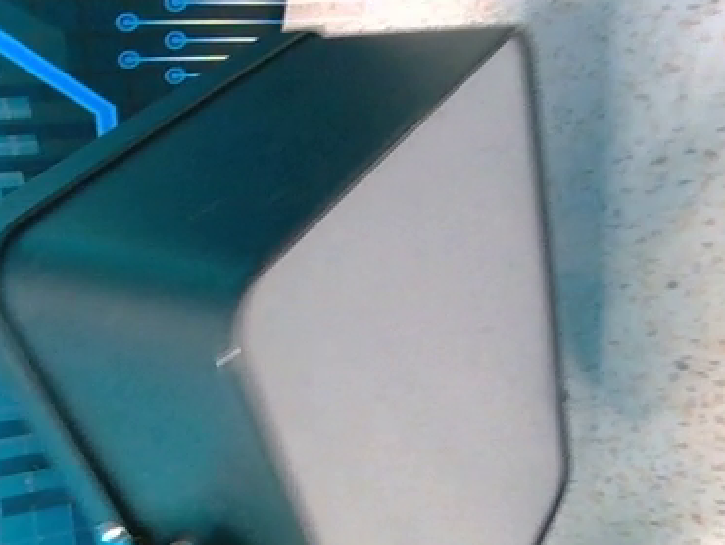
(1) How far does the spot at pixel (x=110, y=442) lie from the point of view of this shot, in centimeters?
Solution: About 15.7cm from the camera.
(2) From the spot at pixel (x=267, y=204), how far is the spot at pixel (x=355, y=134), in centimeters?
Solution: Best guess: 2.7cm.
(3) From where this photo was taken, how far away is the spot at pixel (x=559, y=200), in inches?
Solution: Estimated at 12.1in.
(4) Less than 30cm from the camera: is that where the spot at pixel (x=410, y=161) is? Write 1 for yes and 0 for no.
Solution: 1
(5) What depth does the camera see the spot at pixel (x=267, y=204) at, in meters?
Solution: I'd estimate 0.135m.
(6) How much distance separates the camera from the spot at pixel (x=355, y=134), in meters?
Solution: Estimated at 0.151m.
